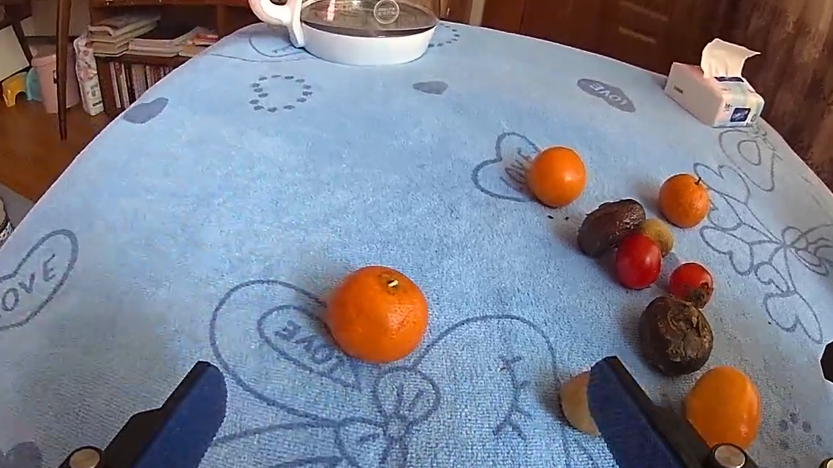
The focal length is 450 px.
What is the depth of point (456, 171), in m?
0.290
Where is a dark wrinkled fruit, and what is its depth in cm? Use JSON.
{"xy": [676, 334], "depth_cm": 18.1}
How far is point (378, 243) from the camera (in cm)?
23.1
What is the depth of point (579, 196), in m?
0.290
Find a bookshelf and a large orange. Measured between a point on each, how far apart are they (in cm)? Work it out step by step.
Bookshelf: at (225, 11), depth ≈ 136.8 cm
Large orange: at (375, 314), depth ≈ 16.3 cm
Offset across the image ≈ 103.6 cm
Depth offset = 136.8 - 16.3 = 120.5 cm
Distance = sqrt(offset across the image^2 + depth offset^2) = sqrt(103.6^2 + 120.5^2) = 158.9 cm
